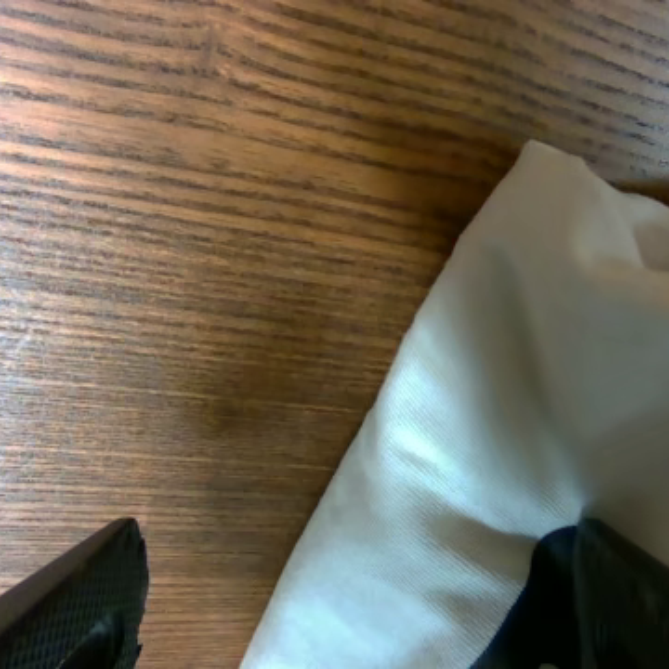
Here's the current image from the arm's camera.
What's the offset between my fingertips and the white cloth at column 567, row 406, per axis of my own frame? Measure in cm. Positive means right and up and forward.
3.7, 1.4, 2.0
